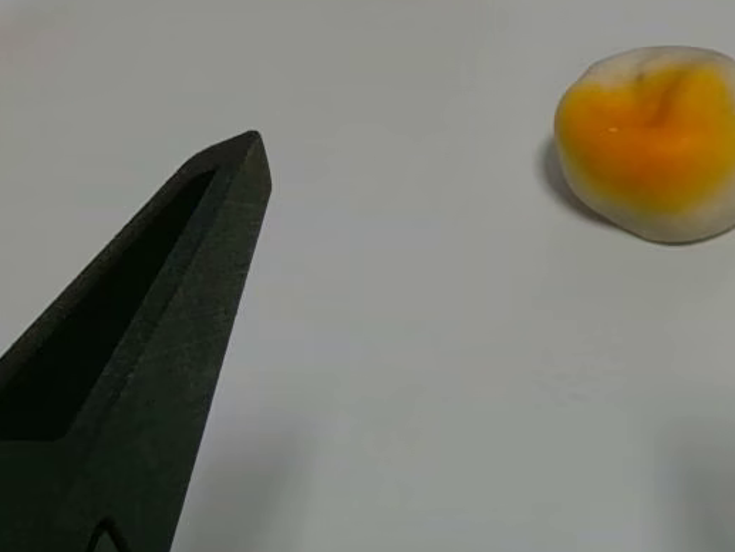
How far back from the lens is pixel (486,544)? A rough figure will do. Write numbers in words.
twenty centimetres
Can you tell how far pixel (293,292) is from the camera? A rough figure will do. Write numbers in words.
twenty-seven centimetres
Looking at this photo, what's the depth of pixel (447,510)? A rough figure will do. Write numbers in words.
twenty-one centimetres
Give me the depth of pixel (101,336). A rough figure will do. Write numbers in words.
nine centimetres
How much distance separates the camera from pixel (256,428)? A rough figure will do. Write numbers in words.
twenty-four centimetres
